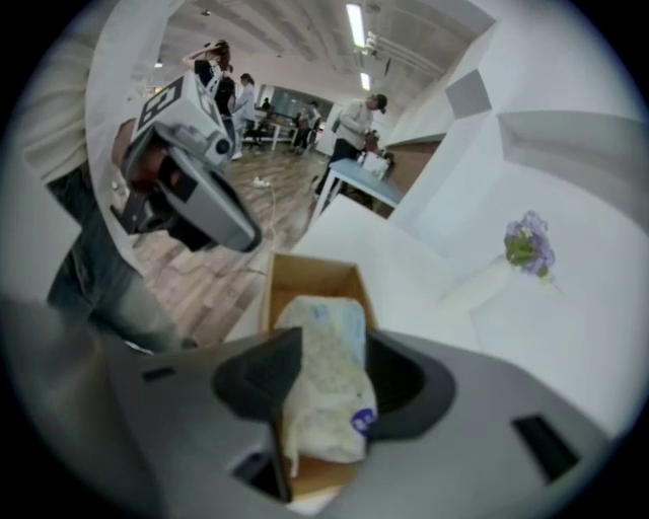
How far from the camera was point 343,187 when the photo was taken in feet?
8.431

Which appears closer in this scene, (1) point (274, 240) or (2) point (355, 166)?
(1) point (274, 240)

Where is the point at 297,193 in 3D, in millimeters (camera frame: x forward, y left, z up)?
(2173, 449, 948)

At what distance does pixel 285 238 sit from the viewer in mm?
1426

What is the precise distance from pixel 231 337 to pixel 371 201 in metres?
3.063

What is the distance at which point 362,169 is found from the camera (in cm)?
156.4

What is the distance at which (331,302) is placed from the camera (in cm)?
12.7

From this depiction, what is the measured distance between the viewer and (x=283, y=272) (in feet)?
0.644

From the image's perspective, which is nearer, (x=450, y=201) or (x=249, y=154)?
(x=450, y=201)

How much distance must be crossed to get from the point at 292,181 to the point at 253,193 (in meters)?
0.854

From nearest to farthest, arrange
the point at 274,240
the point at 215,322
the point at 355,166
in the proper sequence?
1. the point at 215,322
2. the point at 274,240
3. the point at 355,166

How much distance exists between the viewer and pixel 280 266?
18.8cm

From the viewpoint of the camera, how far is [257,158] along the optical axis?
2.620m

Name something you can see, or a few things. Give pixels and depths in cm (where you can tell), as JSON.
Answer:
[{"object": "pack", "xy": [326, 325]}, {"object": "holder", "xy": [303, 273], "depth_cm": 20.3}]

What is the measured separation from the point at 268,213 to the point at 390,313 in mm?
1635

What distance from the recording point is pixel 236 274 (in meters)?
0.969

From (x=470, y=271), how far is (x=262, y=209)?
1822 millimetres

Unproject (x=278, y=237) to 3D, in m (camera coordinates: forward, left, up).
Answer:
(1.399, 0.465, 0.175)
